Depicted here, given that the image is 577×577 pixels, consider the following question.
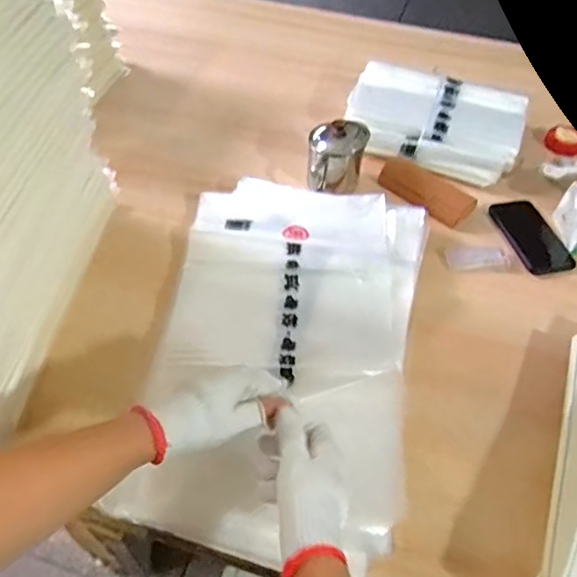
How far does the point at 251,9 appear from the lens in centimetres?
121.1

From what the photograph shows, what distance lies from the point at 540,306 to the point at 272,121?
612 millimetres

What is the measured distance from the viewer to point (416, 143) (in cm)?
91.8

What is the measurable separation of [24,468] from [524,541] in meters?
0.48

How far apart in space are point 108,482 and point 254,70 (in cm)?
91.4

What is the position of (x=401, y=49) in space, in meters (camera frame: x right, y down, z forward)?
(0.241, -0.512, 1.171)

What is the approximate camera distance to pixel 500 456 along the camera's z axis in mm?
623

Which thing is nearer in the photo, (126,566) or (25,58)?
(25,58)

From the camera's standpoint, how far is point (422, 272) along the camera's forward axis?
30.66 inches

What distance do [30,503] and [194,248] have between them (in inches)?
17.10

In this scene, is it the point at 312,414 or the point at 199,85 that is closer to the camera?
the point at 312,414

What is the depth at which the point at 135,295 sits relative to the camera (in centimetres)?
76.0

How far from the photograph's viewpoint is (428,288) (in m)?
0.76

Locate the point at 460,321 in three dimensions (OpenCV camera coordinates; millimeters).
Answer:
(232, 44, 736)

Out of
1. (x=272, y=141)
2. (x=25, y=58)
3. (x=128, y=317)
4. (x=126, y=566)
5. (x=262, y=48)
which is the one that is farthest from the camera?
(x=126, y=566)

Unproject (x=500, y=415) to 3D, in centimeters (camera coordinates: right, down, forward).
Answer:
(25.4, 15.2, 65.6)

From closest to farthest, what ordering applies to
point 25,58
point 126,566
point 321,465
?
point 321,465
point 25,58
point 126,566

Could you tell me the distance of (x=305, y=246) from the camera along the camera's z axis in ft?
2.52

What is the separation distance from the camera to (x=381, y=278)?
2.394 ft

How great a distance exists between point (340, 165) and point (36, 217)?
0.48 metres

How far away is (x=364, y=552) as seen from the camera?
1.775 ft

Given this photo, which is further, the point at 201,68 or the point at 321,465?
the point at 201,68

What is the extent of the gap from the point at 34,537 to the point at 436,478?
0.41 m
